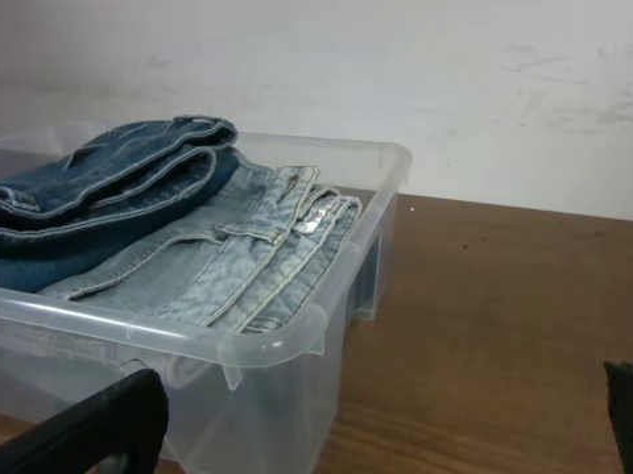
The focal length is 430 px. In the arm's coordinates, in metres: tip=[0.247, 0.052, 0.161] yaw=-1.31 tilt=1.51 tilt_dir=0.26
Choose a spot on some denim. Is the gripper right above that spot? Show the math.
Denim: at (46, 221)
Where the gripper would land: below the picture
Gap right in the picture ≈ -0.184 m
Gap up in the picture ≈ 0.147 m
Picture right, in the arm's axes = (cos(yaw), sin(yaw)) = (cos(-1.31), sin(-1.31)) = (0.258, -0.966)
Picture up, in the arm's axes = (-sin(yaw), cos(yaw)) = (0.966, 0.258)
Move = gap right × picture right + gap up × picture up = -0.184 × (0.258, -0.966) + 0.147 × (0.966, 0.258) = (0.095, 0.216) m
Target = tip + move = (0.247, 0.052) + (0.095, 0.216) = (0.342, 0.268) m
Length of the move = √(0.095² + 0.216²) = 0.236 m
Lined up (within 0.02 m)? 0.236 ≥ 0.02, so no
